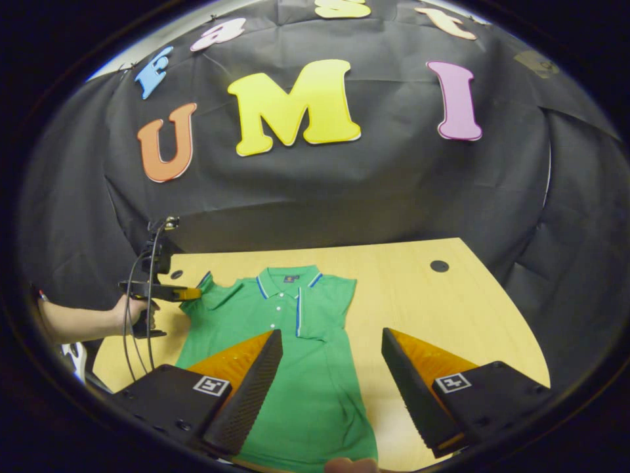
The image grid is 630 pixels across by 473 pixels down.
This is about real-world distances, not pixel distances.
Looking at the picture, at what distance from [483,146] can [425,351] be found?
2.187 feet

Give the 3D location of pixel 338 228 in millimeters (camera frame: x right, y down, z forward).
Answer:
(70, -28, 634)

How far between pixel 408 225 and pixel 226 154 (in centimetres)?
60.5

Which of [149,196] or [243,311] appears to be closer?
[243,311]

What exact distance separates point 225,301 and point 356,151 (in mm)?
556

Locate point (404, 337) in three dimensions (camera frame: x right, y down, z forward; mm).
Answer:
(60, 78, 119)

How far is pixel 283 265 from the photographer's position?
61.5 cm

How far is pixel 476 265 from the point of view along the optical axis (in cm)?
46.0

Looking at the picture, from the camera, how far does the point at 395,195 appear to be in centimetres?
55.9

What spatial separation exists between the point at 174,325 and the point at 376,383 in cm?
48.2

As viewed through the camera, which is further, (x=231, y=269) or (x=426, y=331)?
(x=231, y=269)

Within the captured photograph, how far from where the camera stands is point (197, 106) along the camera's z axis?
0.466 m

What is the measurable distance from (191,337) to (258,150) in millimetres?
568

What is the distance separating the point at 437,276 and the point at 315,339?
13.52 inches

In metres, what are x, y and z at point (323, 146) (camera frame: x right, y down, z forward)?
(0.020, -0.269, 0.514)

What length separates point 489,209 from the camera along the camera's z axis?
1.708 ft

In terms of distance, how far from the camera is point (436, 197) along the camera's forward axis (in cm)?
54.4

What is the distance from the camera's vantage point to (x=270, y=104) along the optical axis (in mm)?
462

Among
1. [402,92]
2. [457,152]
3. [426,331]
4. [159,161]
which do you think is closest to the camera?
[426,331]

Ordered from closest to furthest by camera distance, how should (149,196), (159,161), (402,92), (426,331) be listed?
(426,331), (402,92), (159,161), (149,196)

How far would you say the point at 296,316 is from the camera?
409 millimetres

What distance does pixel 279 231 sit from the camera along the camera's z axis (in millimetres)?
659

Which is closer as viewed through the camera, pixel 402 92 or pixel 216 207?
pixel 402 92
